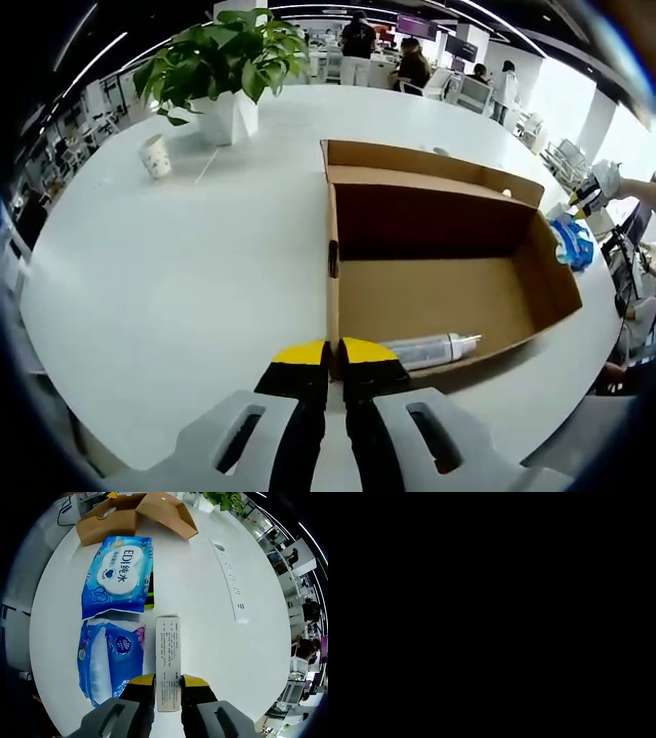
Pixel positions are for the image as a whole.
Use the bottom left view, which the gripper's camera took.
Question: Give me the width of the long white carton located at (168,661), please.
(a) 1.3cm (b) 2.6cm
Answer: b

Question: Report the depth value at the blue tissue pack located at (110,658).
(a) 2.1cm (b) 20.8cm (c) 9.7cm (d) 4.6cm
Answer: c

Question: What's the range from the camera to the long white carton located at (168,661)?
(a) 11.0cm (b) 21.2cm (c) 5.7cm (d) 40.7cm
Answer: a

